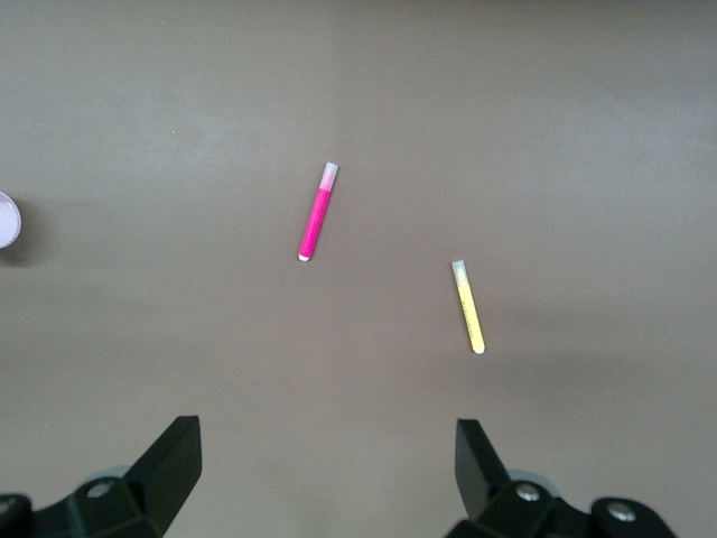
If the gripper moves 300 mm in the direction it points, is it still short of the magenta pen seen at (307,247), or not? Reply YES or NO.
YES
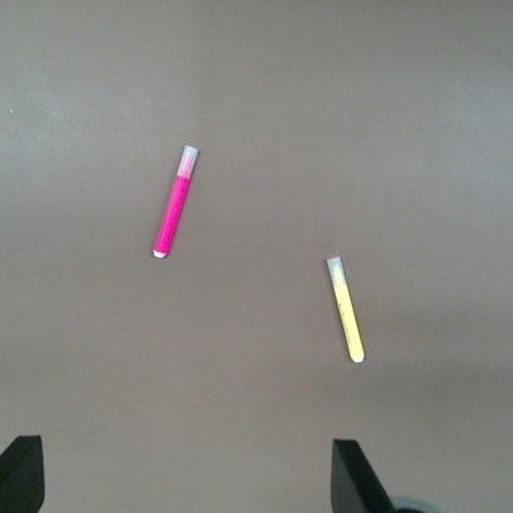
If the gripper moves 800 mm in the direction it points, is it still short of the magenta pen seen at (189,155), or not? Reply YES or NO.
NO
